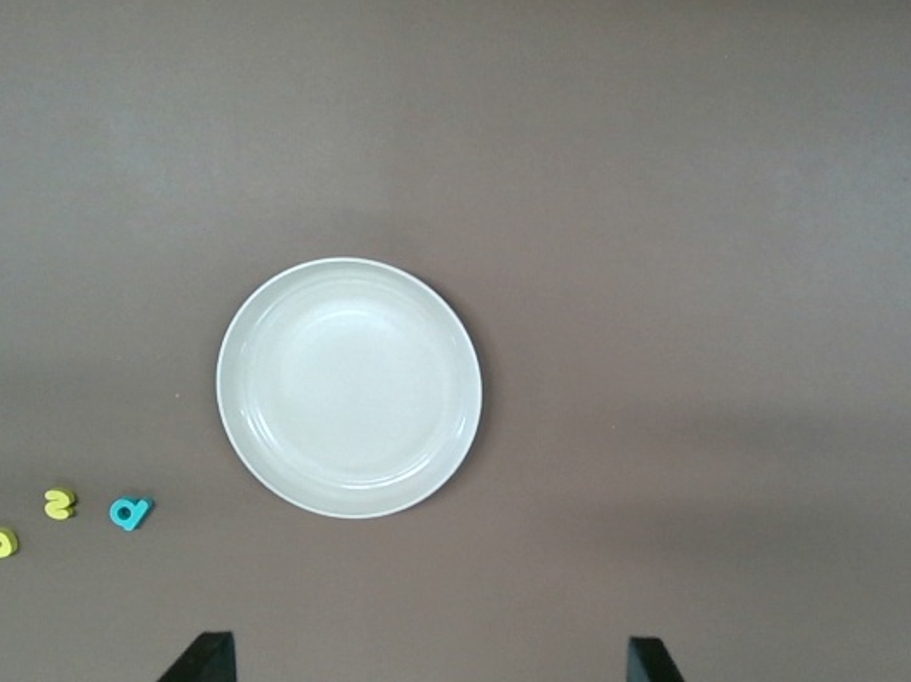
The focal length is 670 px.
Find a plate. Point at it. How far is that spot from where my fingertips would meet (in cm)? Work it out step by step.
Where the fingertips would meet: pixel (437, 651), depth ~ 16.4 cm
Plate: pixel (348, 372), depth ~ 51.4 cm
Ahead = object depth - fingertip depth = 51.4 - 16.4 = 35.0 cm
Right of the fingertips ~ -9.1 cm
Down from the fingertips ~ -8.8 cm
Total distance = sqrt(ahead**2 + right**2 + down**2) = sqrt(35.0**2 + (-9.1)**2 + (-8.8)**2) = 37.2 cm
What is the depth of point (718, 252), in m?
0.493
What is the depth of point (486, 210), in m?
0.490
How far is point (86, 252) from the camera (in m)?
0.503
